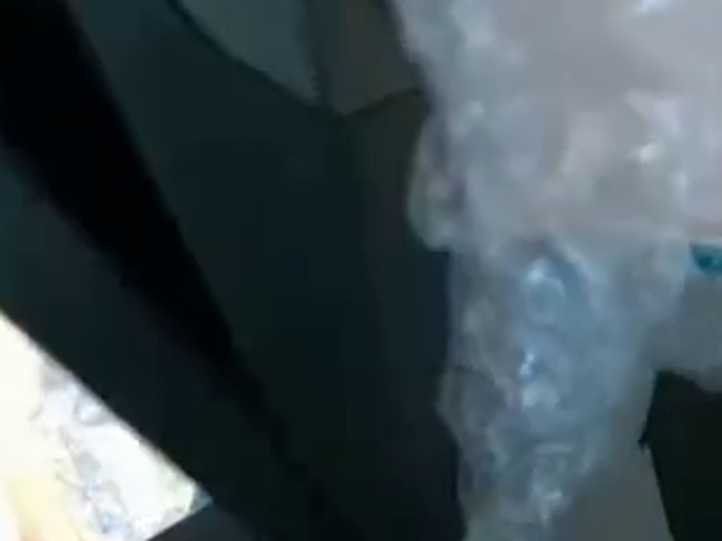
distance from camera to the point at (149, 481):
8.7 inches
measured depth of the point at (64, 509):
9.3 inches
the point at (95, 36) to the point at (76, 504) dist:
8.7 inches
camera depth of the point at (678, 457):
3.5 inches
